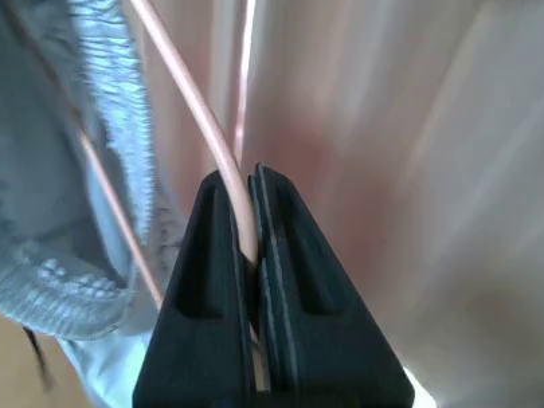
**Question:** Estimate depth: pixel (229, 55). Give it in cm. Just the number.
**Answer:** 70.7

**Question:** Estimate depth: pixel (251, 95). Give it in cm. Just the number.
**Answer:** 76.0

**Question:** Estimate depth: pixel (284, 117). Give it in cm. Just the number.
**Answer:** 75.6

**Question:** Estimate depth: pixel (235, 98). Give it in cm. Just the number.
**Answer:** 76.8

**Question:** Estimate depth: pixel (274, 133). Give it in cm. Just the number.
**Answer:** 79.3

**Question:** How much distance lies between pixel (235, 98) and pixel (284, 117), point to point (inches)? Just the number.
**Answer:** 3.7

